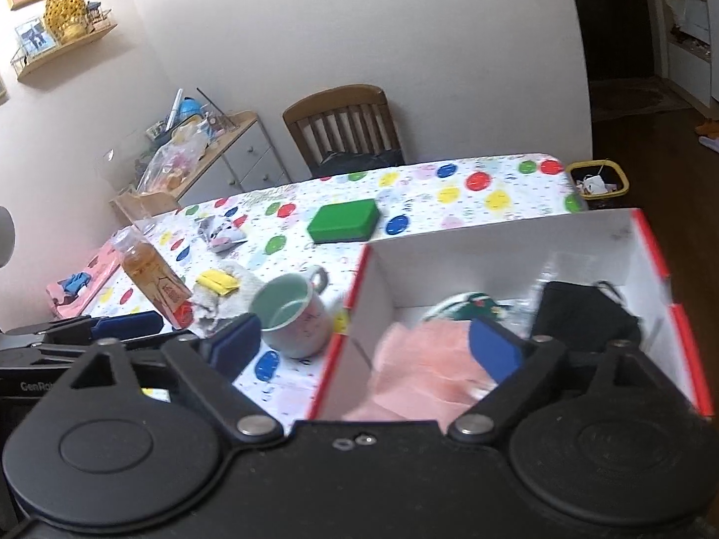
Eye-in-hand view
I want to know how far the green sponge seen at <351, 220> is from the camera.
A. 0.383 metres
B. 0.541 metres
B
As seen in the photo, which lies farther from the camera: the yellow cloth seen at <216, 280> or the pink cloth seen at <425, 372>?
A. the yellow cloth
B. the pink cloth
A
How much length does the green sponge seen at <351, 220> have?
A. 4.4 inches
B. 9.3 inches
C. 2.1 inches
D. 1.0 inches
A
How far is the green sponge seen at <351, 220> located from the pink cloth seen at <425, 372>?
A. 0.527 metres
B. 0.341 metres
B
